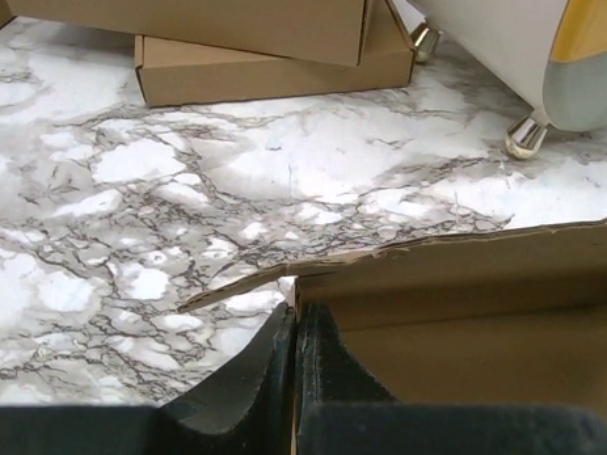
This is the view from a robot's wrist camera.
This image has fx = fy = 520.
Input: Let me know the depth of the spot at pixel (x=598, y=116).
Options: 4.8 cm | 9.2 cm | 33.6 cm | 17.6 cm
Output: 33.6 cm
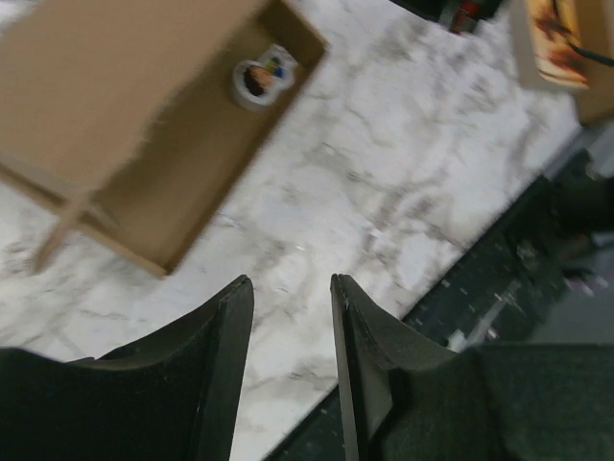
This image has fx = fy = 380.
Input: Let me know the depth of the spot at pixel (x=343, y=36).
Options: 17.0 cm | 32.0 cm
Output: 32.0 cm
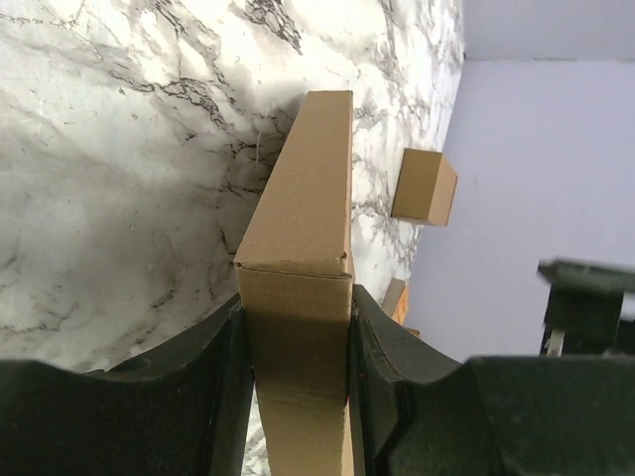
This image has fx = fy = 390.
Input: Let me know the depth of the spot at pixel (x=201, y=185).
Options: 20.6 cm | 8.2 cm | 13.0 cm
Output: 20.6 cm
